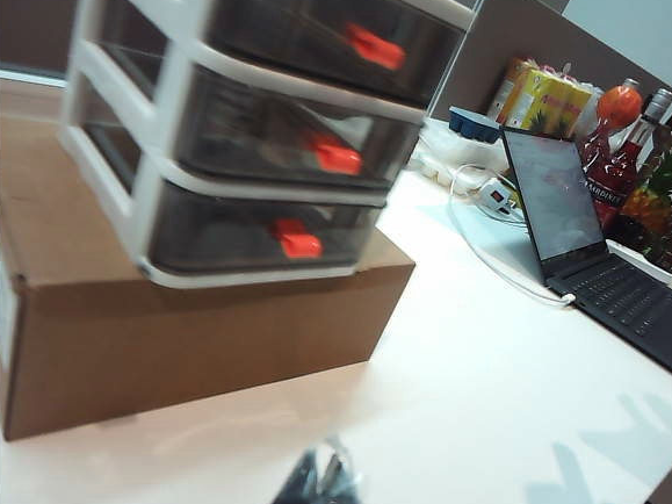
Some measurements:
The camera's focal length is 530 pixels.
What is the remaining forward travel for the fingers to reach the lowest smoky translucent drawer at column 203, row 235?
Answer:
about 15.4 cm
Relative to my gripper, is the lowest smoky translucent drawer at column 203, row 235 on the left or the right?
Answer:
left
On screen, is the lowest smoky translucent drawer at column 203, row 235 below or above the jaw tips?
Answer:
above
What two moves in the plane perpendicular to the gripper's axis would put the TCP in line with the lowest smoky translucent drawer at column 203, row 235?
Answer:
left by 7.1 cm, then down by 2.8 cm
